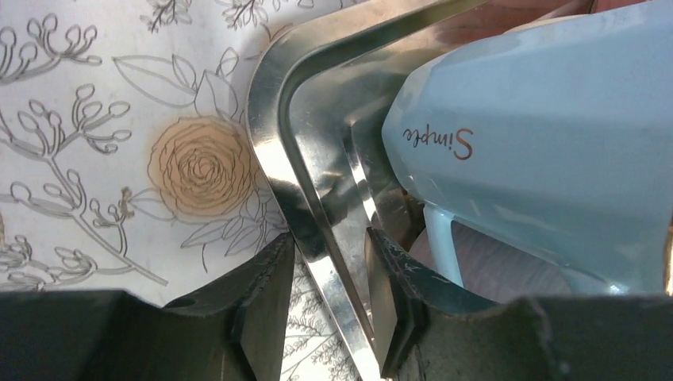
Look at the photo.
From this vantage point, how far off is the surface at (x=186, y=186), in millimeters?
126
Camera-to-surface at (x=121, y=144) range, in millimeters?
113
Of the surface at (x=198, y=145) and the surface at (x=353, y=176), which has the smaller depth?
surface at (x=198, y=145)
Estimate how far from the lens the surface at (x=21, y=72) is. Answer in millimeters.
97
